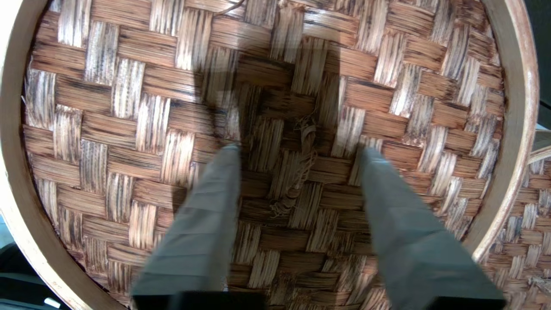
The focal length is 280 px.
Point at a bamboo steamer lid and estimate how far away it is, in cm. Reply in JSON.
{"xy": [307, 79], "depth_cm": 12.6}
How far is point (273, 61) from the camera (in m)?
0.123
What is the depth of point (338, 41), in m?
0.124
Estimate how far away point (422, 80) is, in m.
0.135
